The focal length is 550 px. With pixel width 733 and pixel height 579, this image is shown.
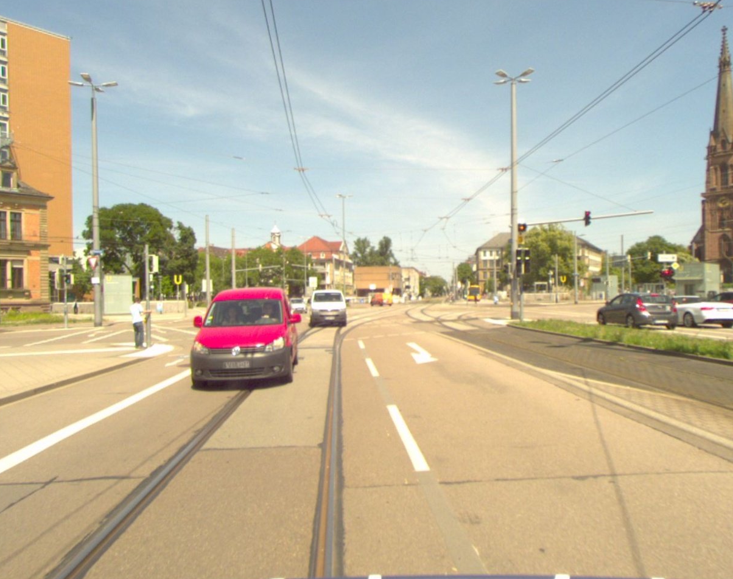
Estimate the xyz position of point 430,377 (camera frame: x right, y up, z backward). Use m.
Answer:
(1.29, -1.74, -10.92)

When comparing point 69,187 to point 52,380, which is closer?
point 52,380

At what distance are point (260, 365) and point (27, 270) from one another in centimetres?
4843

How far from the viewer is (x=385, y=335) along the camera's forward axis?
21.9 metres

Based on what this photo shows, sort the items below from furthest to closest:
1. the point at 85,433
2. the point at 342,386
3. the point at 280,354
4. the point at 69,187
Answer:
the point at 69,187 > the point at 342,386 > the point at 280,354 > the point at 85,433

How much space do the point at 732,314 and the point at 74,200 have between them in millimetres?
80137

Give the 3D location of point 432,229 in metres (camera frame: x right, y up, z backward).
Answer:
(4.25, 3.76, -35.10)

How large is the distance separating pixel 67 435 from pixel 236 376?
105 inches

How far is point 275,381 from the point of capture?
9.45 metres

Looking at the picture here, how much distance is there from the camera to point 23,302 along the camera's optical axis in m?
48.4

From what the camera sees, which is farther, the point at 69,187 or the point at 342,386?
the point at 69,187

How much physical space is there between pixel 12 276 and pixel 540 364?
49.7 metres

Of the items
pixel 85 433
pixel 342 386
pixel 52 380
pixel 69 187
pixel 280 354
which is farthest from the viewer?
pixel 69 187

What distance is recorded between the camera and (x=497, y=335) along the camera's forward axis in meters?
20.4

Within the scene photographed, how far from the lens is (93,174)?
32008 mm

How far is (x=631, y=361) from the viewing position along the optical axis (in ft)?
41.5

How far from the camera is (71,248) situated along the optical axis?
77570 mm

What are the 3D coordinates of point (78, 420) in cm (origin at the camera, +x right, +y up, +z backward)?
(-419, -191, -813)

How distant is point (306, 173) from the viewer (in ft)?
57.2

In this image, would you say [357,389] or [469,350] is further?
[469,350]

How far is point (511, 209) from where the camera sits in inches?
1220

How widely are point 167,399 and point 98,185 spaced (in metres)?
26.6

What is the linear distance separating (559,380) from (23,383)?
1046 cm
